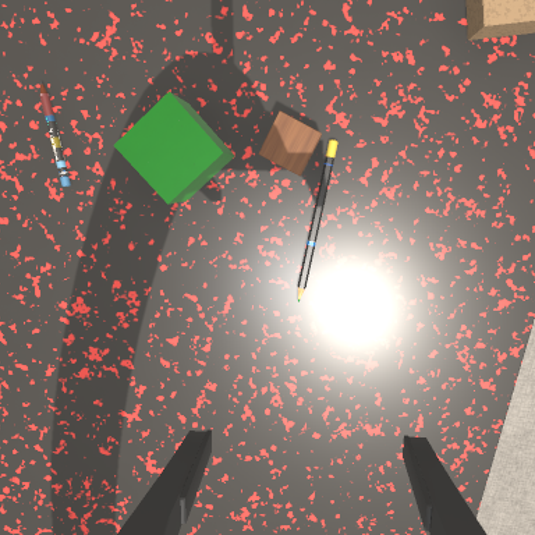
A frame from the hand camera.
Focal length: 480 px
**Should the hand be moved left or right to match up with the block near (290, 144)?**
I'm going with left.

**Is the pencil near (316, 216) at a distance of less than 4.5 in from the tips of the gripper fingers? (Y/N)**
N

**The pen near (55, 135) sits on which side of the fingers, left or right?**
Looks like left.

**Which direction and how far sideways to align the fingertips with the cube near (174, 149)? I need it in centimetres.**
Looks like 10.2 cm to the left.

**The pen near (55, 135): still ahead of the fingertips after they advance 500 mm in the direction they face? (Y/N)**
N

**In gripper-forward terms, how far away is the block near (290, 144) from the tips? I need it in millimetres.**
About 228 mm.

